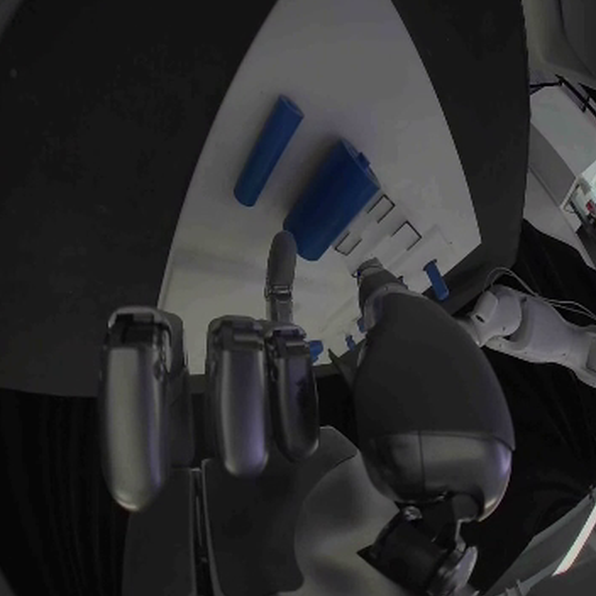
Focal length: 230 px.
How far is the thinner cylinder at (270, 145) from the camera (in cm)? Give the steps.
Actual size ~ 5.0 cm
Edges: (241, 204), (292, 102)
Size in pixels = sqrt((292 - 241)**2 + (204 - 102)**2) = 114 px
Depth = focal length * actual size / size in pixels = 230 * 5.0 / 114 = 10.1 cm
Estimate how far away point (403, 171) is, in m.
0.161
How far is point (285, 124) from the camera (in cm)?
9.3
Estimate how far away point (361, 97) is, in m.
0.108
